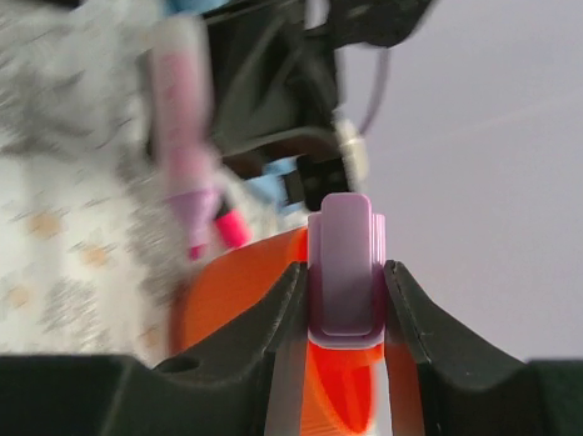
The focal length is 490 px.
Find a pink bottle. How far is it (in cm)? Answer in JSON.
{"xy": [189, 160], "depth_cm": 18.9}
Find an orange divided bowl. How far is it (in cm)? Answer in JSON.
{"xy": [339, 377], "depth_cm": 33.9}
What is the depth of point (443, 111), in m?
0.760
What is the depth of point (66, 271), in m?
0.256
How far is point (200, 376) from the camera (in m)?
0.067
